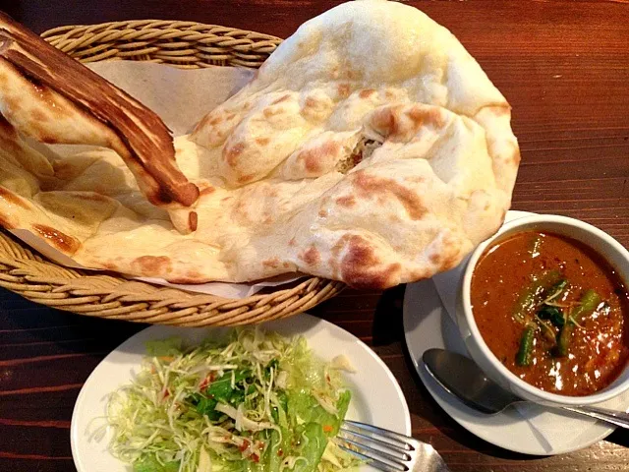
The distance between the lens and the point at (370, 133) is 0.534 m.
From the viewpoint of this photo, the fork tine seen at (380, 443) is 0.517 m away.
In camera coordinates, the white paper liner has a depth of 0.652 m.
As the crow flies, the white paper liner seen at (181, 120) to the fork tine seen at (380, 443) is 0.319 m.
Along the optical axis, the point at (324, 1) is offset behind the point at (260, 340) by 0.167 m.
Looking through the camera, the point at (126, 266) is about 0.534 m away.
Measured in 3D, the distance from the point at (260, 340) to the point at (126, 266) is 0.111 m.
